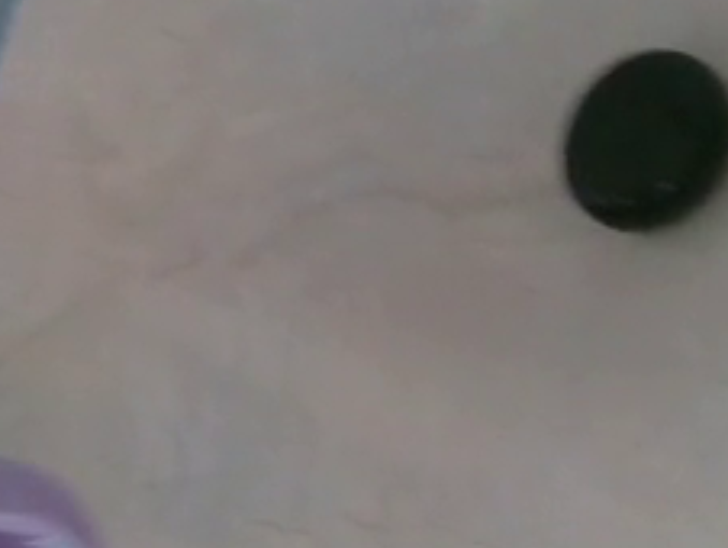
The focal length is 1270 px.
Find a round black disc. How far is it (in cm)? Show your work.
Position in the image: (652, 140)
Edge pixels: (582, 208), (716, 74)
Size in pixels = √((716 - 582)² + (208 - 74)²) = 190 px
Actual size ≈ 4.8 cm
Depth = focal length × actual size / size in pixels = 1270 × 4.8 / 190 = 32.1 cm
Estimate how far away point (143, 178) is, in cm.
55.7
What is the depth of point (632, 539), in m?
0.333
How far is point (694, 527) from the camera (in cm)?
32.0
